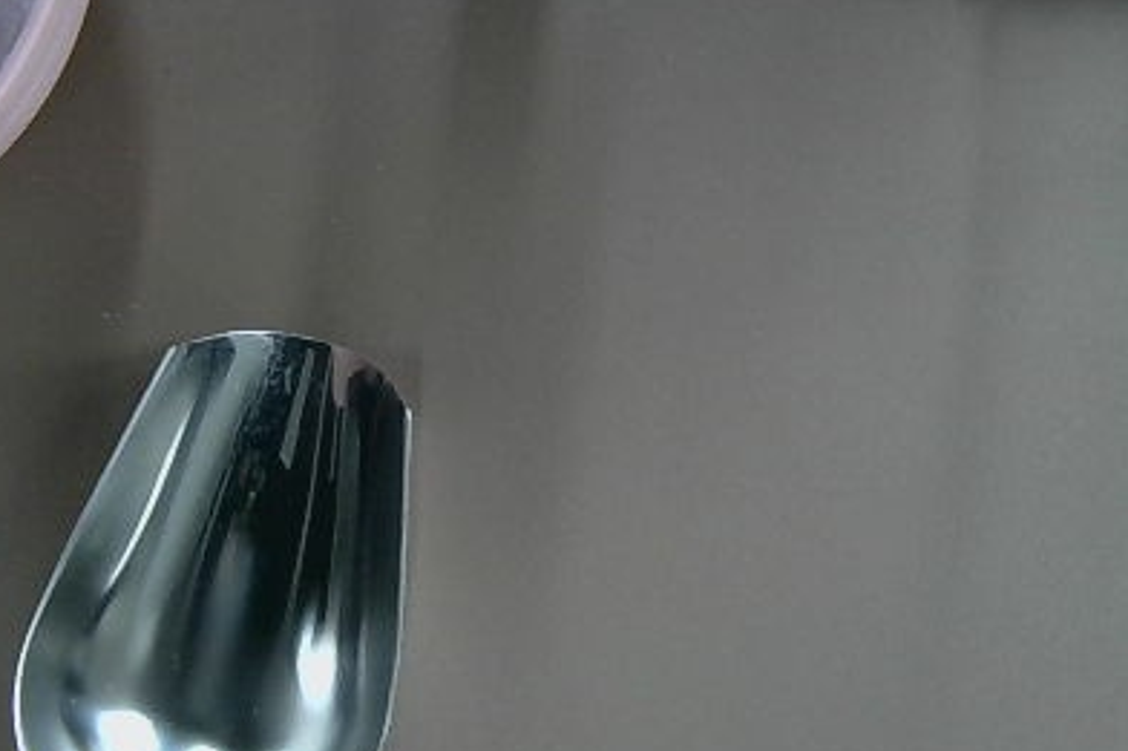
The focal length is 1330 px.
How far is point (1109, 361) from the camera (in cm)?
38.5
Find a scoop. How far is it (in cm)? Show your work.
Location: (211, 654)
Opposite edges: (16, 704), (381, 748)
Apparent span = sqrt((381 - 16)^2 + (748 - 704)^2) = 368 px
Physical span: about 9.7 cm
Depth = focal length * physical span / apparent span = 1330 * 9.7 / 368 = 35.1 cm
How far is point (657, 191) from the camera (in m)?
0.39
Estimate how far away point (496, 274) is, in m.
0.39
